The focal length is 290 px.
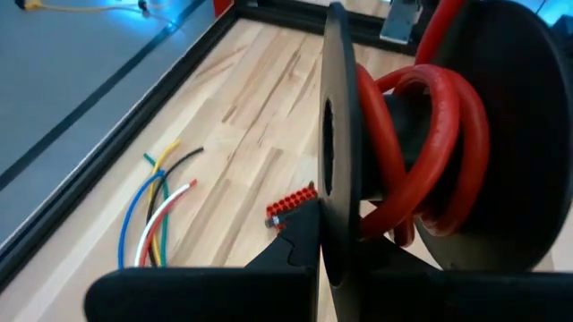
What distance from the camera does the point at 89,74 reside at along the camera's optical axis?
1732 mm

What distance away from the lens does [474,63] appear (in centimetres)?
9.0

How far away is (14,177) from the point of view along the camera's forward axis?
133.4cm

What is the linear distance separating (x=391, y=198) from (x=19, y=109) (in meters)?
2.144

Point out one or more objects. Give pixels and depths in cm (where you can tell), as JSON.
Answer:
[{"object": "thick red cord", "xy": [421, 134]}, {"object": "black spool", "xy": [509, 116], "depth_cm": 7.7}, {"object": "small red block", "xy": [291, 207]}]

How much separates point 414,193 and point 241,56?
1.640ft

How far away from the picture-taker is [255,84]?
1.551ft

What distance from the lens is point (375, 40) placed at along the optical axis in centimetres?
52.1

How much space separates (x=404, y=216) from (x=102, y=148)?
1.356ft

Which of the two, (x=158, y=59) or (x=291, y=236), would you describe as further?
(x=158, y=59)

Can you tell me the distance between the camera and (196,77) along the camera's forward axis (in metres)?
0.480

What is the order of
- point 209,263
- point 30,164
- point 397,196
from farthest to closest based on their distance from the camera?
point 30,164
point 209,263
point 397,196

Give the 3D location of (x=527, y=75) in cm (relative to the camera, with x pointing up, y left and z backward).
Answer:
(2.2, -6.1, -7.3)

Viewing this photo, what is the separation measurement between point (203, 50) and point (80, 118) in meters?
1.418

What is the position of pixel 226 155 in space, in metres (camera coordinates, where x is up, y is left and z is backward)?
(0.012, 0.085, -0.393)

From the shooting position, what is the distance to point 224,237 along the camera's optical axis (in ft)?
1.077

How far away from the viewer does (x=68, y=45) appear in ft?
6.207

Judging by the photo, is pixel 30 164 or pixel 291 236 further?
pixel 30 164
